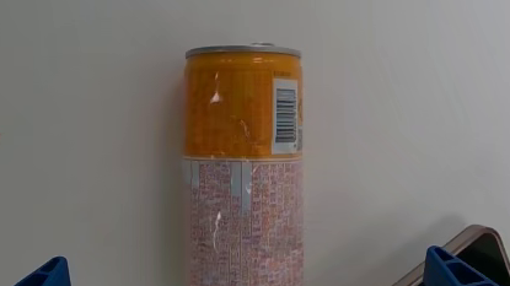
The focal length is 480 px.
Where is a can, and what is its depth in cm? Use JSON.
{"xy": [243, 123], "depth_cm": 19.4}
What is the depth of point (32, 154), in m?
0.210
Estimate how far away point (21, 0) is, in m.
0.208
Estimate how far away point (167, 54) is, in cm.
23.2
